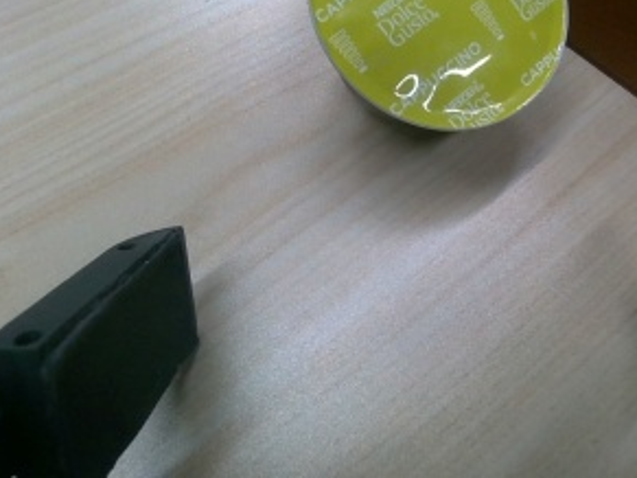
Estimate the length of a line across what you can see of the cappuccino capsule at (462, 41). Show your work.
Actual size ≈ 5.2 cm
Opposite edges: (320, 41), (565, 41)
Size in pixels = 565 - 320 = 245 px
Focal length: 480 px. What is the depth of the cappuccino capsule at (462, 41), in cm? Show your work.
Distance = focal length * actual size / size in pixels = 480 * 5.2 / 245 = 10.2 cm
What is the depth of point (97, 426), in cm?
6.1
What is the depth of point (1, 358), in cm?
5.3
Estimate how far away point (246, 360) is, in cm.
10.0
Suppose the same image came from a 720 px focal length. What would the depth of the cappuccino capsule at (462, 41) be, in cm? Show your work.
Distance = focal length * actual size / size in pixels = 720 * 5.2 / 245 = 15.3 cm
